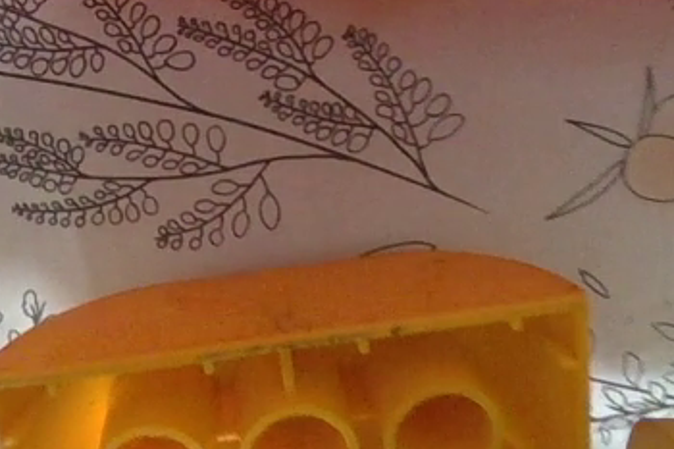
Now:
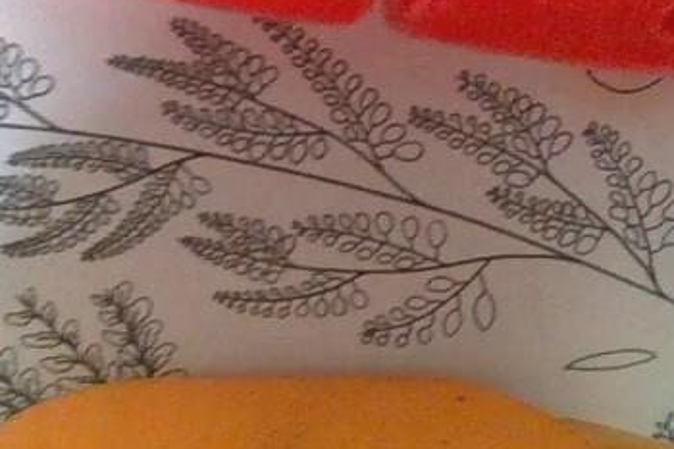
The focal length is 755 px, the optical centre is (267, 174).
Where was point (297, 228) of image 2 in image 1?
[84, 139]
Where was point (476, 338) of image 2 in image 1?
[265, 237]
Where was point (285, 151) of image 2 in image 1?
[66, 65]
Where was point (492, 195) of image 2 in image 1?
[264, 99]
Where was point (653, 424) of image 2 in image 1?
hidden
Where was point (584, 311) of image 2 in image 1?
[363, 207]
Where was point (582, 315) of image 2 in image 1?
[362, 210]
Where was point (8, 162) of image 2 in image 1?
out of view
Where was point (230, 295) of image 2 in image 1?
[28, 207]
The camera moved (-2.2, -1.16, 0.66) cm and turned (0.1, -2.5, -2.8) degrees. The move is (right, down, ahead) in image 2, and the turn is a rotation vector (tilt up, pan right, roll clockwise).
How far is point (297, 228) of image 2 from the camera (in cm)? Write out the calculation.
Same point in image 1: (84, 139)
Lens distortion: small
With the camera's turn undone = (84, 139) rotated by (-0.1, 2.5, 2.8) degrees = (120, 133)
Shift in x = 120 - 297 = -177 px
Pixels from centre = 120 - 267 = -147 px
Depth = (focal length * move right - pixels from centre * move ahead) / shift = (755 * (-2.2) - (-147) * 0.66) / (-177) = (-1661 - (-97.02)) / (-177) = -1563.98 / (-177) = 8.8 cm
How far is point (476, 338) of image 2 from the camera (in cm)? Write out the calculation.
Same point in image 1: (265, 237)
Lens distortion: small
With the camera's turn undone = (265, 237) rotated by (-0.1, 2.5, 2.8) degrees = (295, 239)
Shift in x = 295 - 476 = -181 px
Pixels from centre = 295 - 267 = 28 px
Depth = (focal length * move right - pixels from centre * move ahead) / shift = (755 * (-2.2) - 28 * 0.66) / (-181) = (-1661 - 18.48) / (-181) = -1679.48 / (-181) = 9.3 cm
